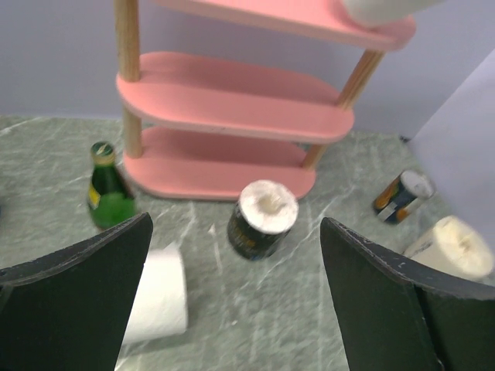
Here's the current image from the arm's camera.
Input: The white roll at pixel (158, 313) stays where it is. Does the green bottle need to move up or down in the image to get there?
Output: down
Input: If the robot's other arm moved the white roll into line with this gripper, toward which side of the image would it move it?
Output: right
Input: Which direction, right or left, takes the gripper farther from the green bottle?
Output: right
